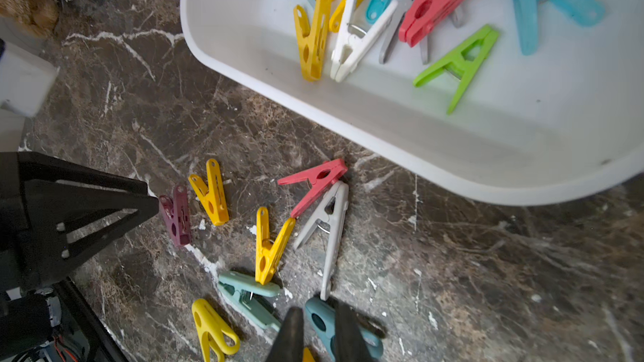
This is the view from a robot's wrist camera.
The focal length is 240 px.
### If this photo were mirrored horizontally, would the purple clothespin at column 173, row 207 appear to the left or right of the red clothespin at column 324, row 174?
Right

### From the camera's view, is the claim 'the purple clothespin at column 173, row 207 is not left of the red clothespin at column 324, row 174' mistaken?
Yes

